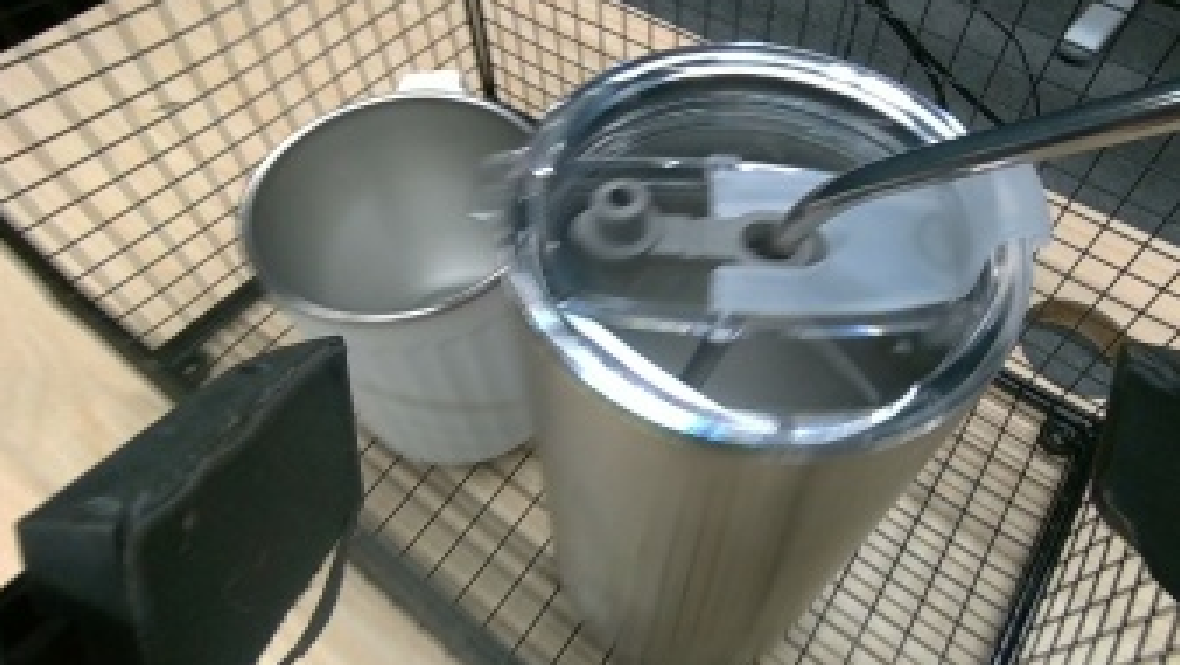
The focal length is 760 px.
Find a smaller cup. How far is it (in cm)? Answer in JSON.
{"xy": [372, 253], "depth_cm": 25.6}
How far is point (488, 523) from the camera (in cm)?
27.3
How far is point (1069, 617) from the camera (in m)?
0.260
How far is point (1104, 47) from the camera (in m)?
1.466
